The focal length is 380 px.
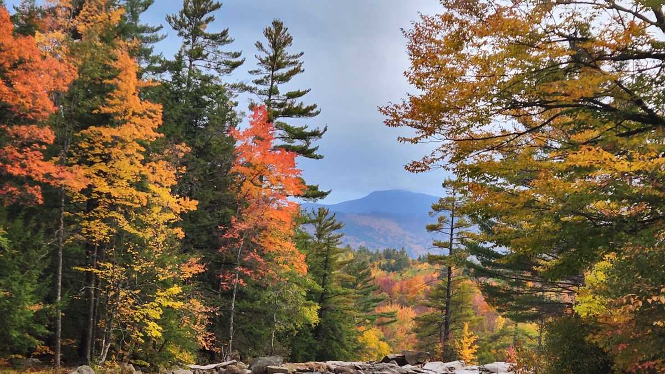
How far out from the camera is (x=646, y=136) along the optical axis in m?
6.43

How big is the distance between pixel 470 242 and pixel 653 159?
1591 cm

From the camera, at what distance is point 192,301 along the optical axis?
615 inches

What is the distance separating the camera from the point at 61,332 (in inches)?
577

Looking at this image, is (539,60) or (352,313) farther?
(352,313)

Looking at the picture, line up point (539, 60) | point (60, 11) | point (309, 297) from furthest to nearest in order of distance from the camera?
1. point (309, 297)
2. point (60, 11)
3. point (539, 60)

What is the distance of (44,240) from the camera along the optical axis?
511 inches

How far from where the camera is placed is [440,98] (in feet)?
21.2

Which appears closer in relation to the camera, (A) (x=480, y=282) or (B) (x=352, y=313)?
(A) (x=480, y=282)

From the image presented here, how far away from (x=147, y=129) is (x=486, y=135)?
11788mm

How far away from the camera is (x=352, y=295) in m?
32.8

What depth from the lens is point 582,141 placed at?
6.78 metres

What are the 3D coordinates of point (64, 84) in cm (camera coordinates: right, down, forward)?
(-893, -342, 1261)

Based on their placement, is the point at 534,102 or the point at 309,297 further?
the point at 309,297

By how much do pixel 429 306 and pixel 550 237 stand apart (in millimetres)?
26362

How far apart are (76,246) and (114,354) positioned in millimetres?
4495

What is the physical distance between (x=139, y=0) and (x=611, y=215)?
3384 centimetres

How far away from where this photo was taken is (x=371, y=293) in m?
51.7

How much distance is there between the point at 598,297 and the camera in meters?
10.8

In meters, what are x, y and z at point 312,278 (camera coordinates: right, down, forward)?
(-1.40, 6.54, 26.91)

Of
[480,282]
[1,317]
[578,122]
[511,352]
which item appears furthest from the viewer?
[480,282]

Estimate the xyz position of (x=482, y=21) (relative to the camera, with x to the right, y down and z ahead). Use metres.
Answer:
(2.40, -2.64, 6.03)

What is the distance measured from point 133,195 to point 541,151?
12855 mm
